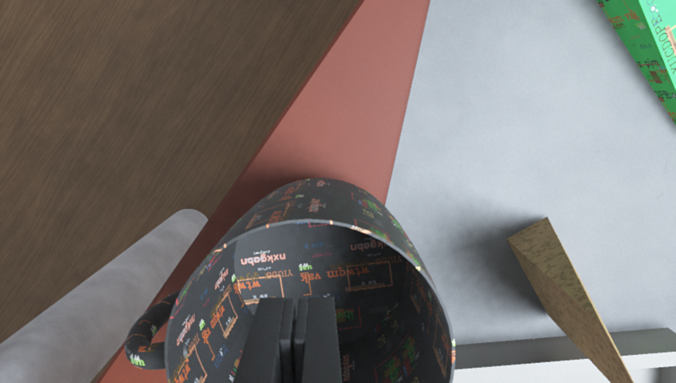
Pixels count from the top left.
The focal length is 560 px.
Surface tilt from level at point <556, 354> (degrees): 90 degrees
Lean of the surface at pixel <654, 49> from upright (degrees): 0 degrees
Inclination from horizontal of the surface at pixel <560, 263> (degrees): 90 degrees
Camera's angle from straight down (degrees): 10 degrees
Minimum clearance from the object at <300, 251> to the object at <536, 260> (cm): 5 centimeters
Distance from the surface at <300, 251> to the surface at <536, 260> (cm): 12 centimeters
